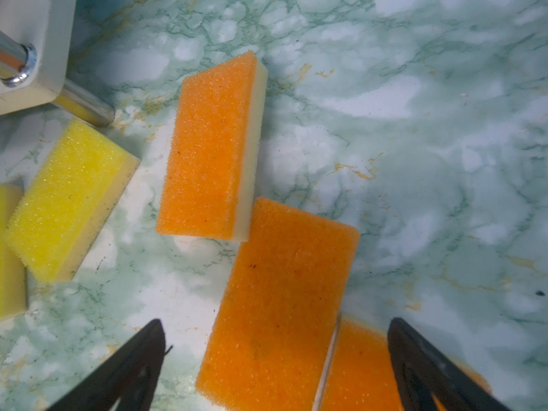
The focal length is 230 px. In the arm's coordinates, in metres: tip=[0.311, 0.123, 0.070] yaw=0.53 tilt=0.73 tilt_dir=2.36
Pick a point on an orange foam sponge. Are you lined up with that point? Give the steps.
Orange foam sponge: pixel (274, 324)
Where the gripper would land if lowered vertically: (287, 309)
Error right in the picture ≈ -0.008 m
Error up in the picture ≈ -0.008 m
Picture right, in the arm's axes = (cos(yaw), sin(yaw)) = (cos(0.53), sin(0.53)) = (0.863, 0.506)
Picture up, in the arm's axes = (-sin(yaw), cos(yaw)) = (-0.506, 0.863)
Move = error right × picture right + error up × picture up = -0.008 × (0.863, 0.506) + (-0.008) × (-0.506, 0.863) = (-0.003, -0.011) m
Target = tip + move = (0.311, 0.123) + (-0.003, -0.011) = (0.308, 0.112) m
Distance to move = √((-0.003)² + (-0.011)²) = 0.011 m
Lined up (within 0.02 m)? 0.011 < 0.02, so yes
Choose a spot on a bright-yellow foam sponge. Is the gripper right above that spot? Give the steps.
Bright-yellow foam sponge: pixel (84, 174)
Where the gripper would land if lowered vertically: (287, 309)
Error right in the picture ≈ -0.166 m
Error up in the picture ≈ 0.089 m
Picture right, in the arm's axes = (cos(yaw), sin(yaw)) = (cos(0.53), sin(0.53)) = (0.863, 0.506)
Picture up, in the arm's axes = (-sin(yaw), cos(yaw)) = (-0.506, 0.863)
Move = error right × picture right + error up × picture up = -0.166 × (0.863, 0.506) + 0.089 × (-0.506, 0.863) = (-0.188, -0.007) m
Target = tip + move = (0.311, 0.123) + (-0.188, -0.007) = (0.123, 0.116) m
Distance to move = √((-0.188)² + (-0.007)²) = 0.188 m
Lined up (within 0.02 m)? 0.188 ≥ 0.02, so no
